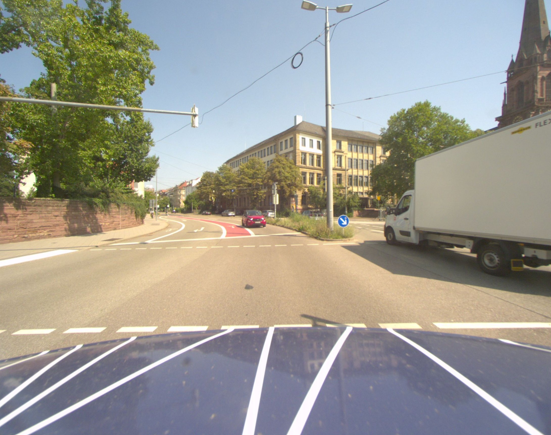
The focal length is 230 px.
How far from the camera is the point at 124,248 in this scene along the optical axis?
11.4 metres

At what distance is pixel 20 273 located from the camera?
22.6 feet

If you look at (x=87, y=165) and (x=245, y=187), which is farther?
(x=245, y=187)

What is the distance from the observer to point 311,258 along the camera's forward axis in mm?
8081

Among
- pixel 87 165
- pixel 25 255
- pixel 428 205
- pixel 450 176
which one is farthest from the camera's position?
pixel 87 165

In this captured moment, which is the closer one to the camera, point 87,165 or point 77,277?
point 77,277

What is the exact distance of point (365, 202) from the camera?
61.2 meters

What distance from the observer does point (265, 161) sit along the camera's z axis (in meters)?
63.0

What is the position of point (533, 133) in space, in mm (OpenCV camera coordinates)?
(4814, -1568, 4333)

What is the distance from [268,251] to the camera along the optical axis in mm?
9574

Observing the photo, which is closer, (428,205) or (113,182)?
(428,205)

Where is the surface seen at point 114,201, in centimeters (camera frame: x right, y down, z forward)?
(-1364, -140, 1918)

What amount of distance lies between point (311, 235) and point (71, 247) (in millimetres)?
12059

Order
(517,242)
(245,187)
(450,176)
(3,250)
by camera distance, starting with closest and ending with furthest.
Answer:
(517,242), (450,176), (3,250), (245,187)

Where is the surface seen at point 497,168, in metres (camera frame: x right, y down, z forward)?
(4.77, -1.06, 4.99)

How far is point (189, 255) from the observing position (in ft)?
29.3

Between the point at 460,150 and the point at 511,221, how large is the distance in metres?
2.20

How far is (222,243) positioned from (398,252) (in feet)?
26.6

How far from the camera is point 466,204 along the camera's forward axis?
5800mm

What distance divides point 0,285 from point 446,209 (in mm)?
11896

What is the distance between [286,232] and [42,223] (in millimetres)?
14641

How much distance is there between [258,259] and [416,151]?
135 feet

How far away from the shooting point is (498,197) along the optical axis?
498cm
